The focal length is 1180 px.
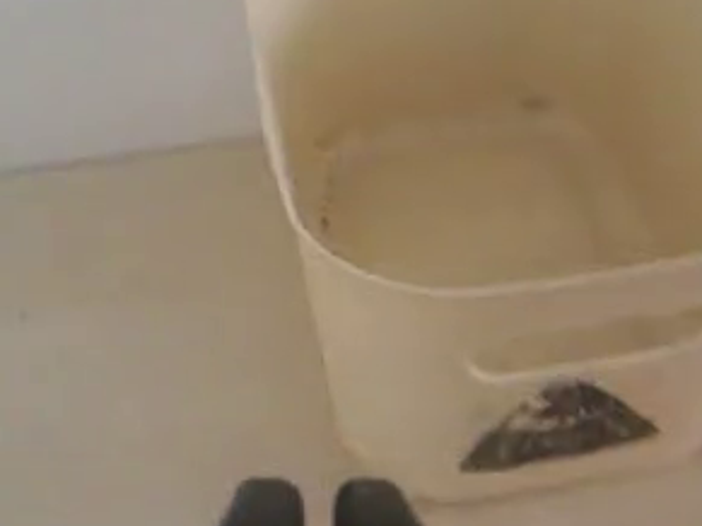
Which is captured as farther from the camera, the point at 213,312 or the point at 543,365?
the point at 213,312

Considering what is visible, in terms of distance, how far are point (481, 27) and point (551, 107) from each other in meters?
0.057

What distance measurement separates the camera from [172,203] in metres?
0.602

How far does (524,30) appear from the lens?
0.588 meters

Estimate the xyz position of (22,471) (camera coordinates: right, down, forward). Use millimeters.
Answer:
(-138, 88, 496)

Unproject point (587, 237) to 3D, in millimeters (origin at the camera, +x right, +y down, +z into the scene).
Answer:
(109, -12, 552)

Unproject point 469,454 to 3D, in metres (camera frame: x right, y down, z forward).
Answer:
(0.044, 0.071, 0.437)

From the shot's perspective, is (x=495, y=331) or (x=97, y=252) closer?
(x=495, y=331)

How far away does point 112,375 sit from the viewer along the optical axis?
52.8 cm

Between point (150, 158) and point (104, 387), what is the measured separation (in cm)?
15.2

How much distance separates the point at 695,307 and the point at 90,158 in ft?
1.124

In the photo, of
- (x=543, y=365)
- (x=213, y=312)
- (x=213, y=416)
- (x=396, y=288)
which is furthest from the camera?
(x=213, y=312)

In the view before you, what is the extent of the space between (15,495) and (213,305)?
0.124 metres

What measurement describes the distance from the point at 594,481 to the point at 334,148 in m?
0.227

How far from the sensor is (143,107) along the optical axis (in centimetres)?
59.8

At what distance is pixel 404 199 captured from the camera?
0.583 meters

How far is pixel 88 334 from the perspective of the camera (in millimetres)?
547

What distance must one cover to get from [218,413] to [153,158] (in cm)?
17.6

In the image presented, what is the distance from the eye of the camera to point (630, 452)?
450 mm

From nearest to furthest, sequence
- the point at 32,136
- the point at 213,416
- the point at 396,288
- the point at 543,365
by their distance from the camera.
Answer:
the point at 396,288 → the point at 543,365 → the point at 213,416 → the point at 32,136

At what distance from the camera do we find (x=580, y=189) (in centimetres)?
57.4

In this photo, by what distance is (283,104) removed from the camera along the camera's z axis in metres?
0.512

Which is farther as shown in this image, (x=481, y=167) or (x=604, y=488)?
(x=481, y=167)
